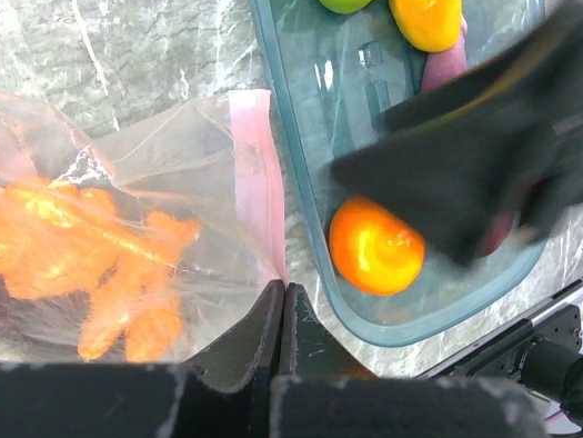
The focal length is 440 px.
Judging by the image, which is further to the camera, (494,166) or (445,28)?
(445,28)

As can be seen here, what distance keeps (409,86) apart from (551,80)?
10.58 inches

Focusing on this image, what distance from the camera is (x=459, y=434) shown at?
2.9cm

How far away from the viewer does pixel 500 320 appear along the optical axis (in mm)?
496

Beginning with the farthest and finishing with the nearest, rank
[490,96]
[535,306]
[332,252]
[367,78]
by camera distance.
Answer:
1. [535,306]
2. [367,78]
3. [332,252]
4. [490,96]

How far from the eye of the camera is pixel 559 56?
138 millimetres

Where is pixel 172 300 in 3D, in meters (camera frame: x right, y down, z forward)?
(-0.074, 0.051, 0.273)

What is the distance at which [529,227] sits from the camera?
0.18 m

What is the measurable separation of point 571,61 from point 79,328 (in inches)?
10.48

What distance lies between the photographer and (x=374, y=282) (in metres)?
0.34

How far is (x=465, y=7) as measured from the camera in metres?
0.42

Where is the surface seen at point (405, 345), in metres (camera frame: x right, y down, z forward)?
(0.088, 0.097, 0.328)

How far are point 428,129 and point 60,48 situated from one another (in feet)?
0.79

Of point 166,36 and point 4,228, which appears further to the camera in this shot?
point 166,36

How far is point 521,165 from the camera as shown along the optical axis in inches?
6.19

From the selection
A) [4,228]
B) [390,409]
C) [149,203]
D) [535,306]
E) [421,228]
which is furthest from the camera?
[535,306]

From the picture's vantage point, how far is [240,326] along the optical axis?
3.98 inches

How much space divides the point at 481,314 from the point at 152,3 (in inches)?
17.19

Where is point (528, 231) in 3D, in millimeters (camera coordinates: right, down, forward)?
(99, 5, 177)

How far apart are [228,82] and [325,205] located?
12.6cm

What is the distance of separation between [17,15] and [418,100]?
0.25m

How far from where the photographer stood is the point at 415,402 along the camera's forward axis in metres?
0.03

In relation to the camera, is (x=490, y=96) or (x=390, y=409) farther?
(x=490, y=96)
